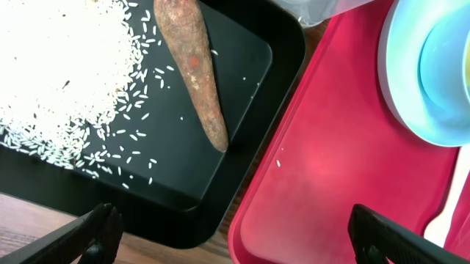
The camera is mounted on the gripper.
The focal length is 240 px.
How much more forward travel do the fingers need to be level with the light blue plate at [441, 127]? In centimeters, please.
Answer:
15.6 cm
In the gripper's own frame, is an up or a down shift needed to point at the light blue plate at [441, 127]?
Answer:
Down
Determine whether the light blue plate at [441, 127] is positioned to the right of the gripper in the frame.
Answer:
Yes
